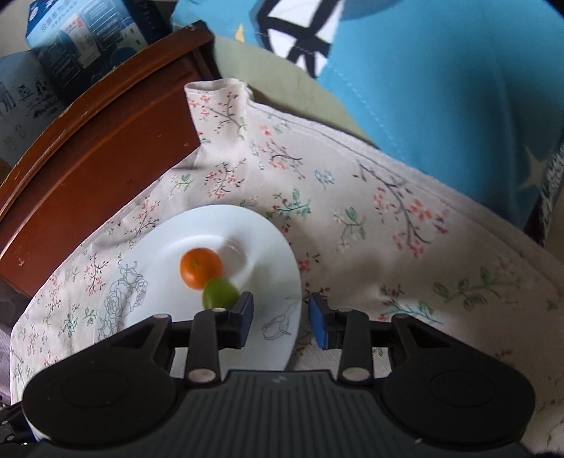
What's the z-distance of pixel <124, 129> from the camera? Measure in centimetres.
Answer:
25.0 centimetres.
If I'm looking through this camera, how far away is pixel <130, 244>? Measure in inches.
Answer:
10.4 inches.
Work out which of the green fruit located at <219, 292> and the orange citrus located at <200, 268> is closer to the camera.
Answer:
The green fruit.
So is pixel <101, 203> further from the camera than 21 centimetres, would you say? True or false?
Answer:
True.
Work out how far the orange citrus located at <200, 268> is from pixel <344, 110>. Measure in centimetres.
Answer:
14.2 centimetres.
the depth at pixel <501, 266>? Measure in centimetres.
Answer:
7.9 centimetres.
